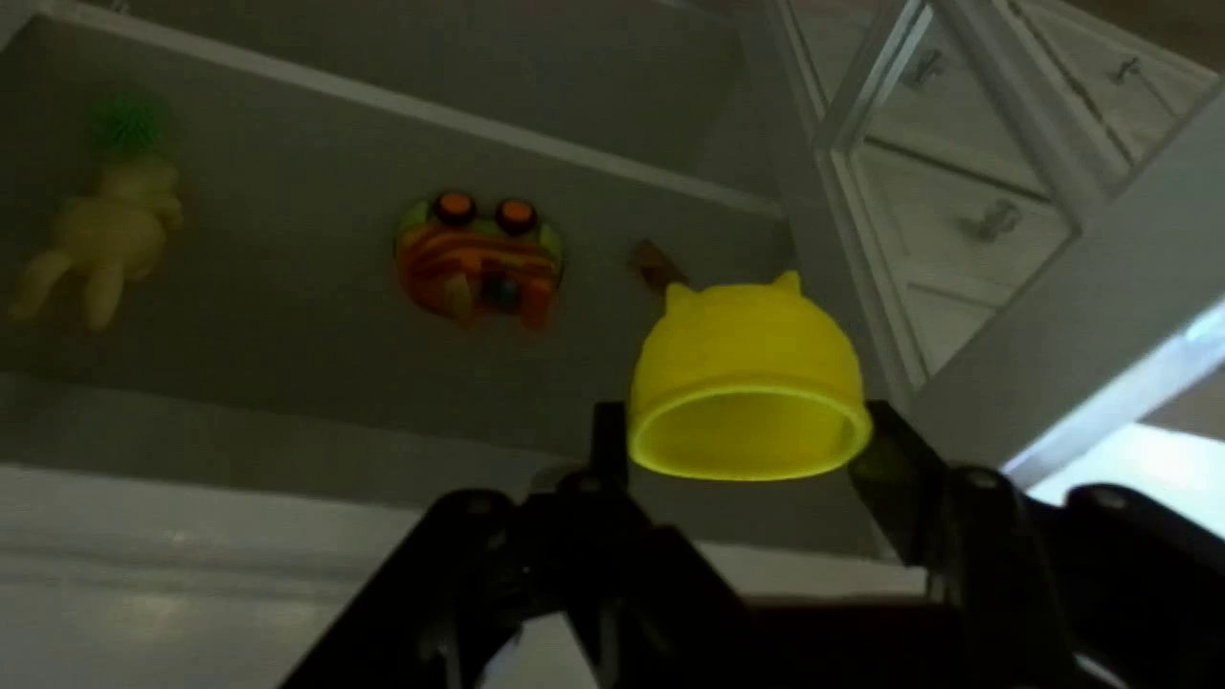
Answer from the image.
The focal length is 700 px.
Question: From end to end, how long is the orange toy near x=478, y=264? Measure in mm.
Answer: approx. 119 millimeters

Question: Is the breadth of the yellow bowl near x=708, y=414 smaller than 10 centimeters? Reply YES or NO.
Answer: YES

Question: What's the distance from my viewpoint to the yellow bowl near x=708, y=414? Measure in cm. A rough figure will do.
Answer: approx. 18 centimeters

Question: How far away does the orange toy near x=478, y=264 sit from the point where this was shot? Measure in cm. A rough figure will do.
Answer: approx. 48 centimeters

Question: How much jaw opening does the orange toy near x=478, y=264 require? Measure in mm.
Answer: approx. 77 millimeters

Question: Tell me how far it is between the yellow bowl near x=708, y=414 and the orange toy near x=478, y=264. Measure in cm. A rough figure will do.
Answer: approx. 33 centimeters

